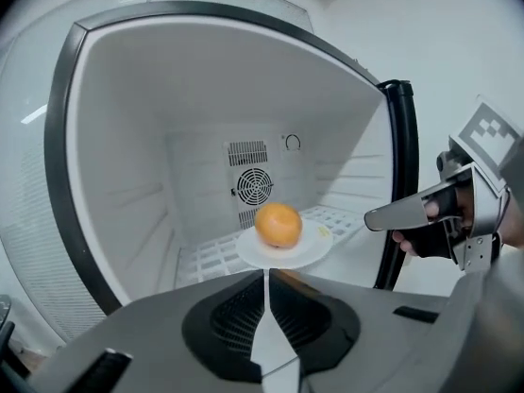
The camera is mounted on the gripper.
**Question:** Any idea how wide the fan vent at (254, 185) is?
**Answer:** About 7.6 cm.

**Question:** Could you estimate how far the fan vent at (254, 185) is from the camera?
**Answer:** About 30.0 cm.

